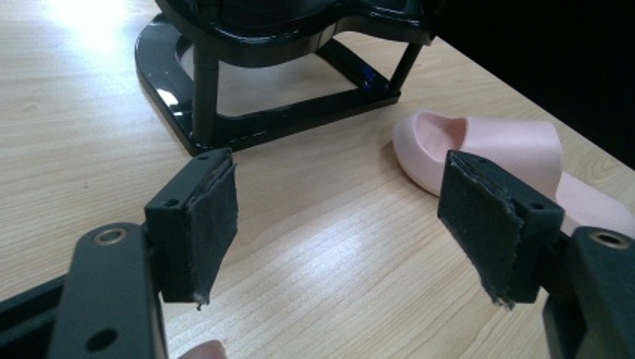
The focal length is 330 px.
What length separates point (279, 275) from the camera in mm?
203

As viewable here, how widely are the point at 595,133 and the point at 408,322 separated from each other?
62.8 cm

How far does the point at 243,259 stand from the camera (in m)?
0.204

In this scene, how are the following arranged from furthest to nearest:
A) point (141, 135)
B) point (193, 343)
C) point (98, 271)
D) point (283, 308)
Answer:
point (141, 135), point (283, 308), point (193, 343), point (98, 271)

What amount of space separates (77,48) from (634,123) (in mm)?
817

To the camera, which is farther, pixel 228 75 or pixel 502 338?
pixel 228 75

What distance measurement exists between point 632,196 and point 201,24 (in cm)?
54.6

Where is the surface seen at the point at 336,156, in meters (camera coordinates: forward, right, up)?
(0.298, 0.019, 0.021)

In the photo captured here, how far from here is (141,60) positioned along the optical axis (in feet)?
0.974

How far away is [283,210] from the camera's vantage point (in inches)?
9.43

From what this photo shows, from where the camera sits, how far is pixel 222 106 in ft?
0.994

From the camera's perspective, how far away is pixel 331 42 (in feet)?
1.442

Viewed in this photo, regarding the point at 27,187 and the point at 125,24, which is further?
the point at 125,24

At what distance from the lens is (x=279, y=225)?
0.230m

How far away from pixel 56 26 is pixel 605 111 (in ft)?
2.690

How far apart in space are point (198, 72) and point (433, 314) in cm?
22.2

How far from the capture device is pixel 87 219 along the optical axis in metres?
0.195

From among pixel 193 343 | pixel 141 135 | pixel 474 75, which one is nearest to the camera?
pixel 193 343

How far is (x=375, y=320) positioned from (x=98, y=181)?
0.202m

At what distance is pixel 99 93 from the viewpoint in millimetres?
270

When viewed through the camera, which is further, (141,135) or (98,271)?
(141,135)

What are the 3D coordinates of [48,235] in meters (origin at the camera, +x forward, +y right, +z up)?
(0.182, -0.152, -0.032)

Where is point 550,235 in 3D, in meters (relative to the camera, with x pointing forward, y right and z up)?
(0.072, 0.053, -0.013)
